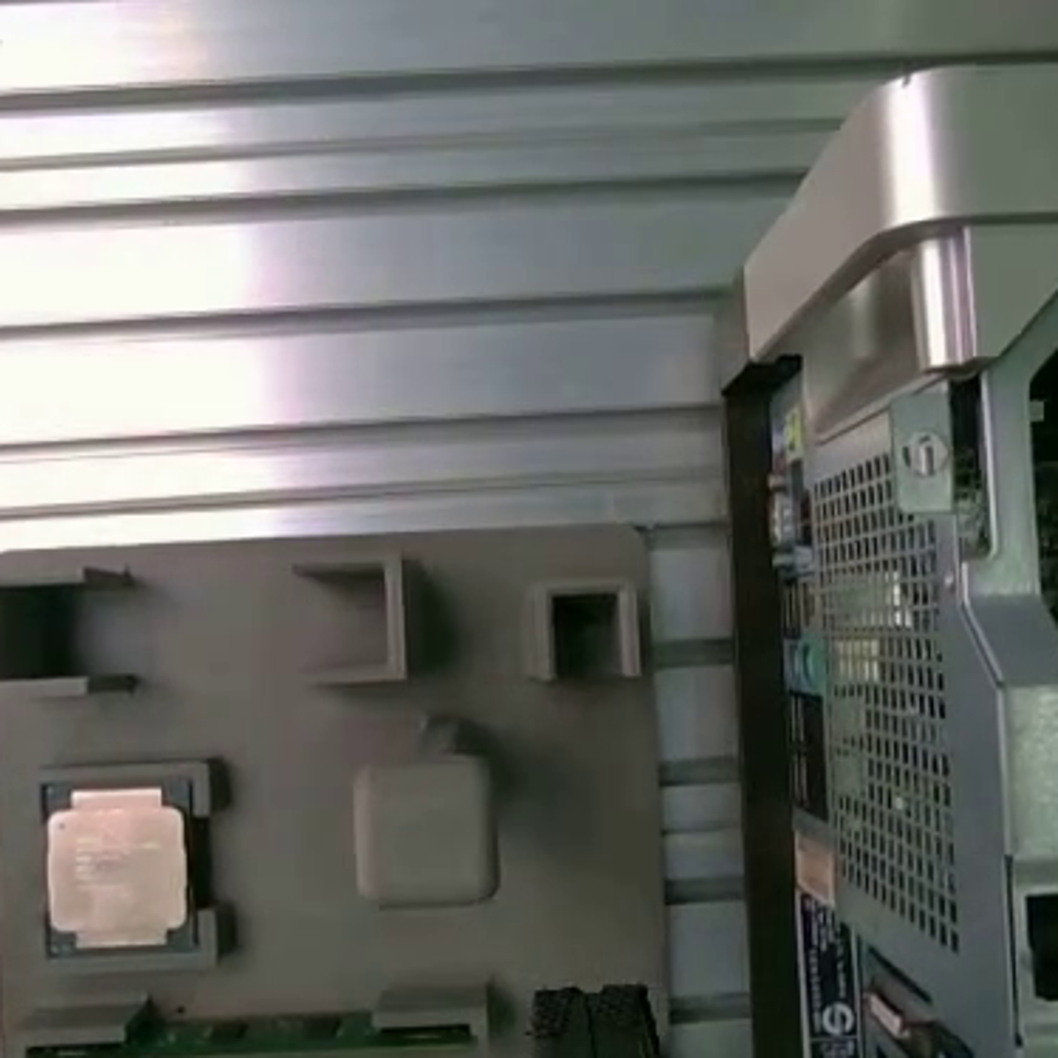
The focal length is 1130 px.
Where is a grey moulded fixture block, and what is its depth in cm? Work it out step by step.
Location: (584, 626)
Opposite edges: (527, 630), (640, 630)
Size in the image = 640 - 527 = 113 px
Actual size: about 3.3 cm
Depth = focal length * actual size / size in the image = 1130 * 3.3 / 113 = 33.0 cm
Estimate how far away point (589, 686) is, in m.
0.37
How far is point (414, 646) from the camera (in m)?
0.36
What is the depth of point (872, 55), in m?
0.38
